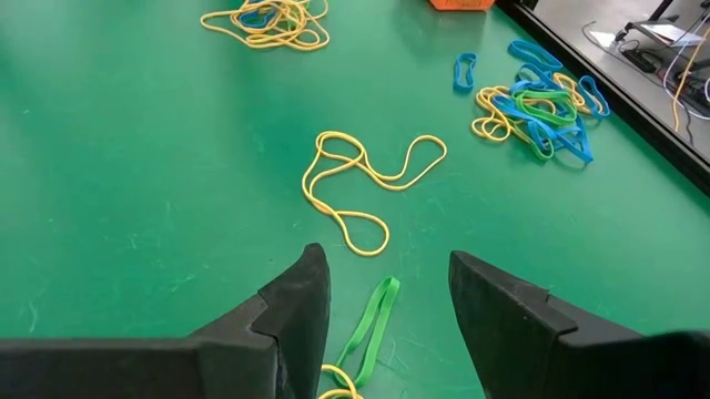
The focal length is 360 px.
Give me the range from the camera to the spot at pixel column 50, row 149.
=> Somewhere near 267 mm.
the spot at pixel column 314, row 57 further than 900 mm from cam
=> no
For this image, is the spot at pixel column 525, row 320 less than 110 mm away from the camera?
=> yes
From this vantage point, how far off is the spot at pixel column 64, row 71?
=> I'd estimate 321 mm.
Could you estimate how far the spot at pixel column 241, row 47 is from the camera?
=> Estimated at 383 mm.
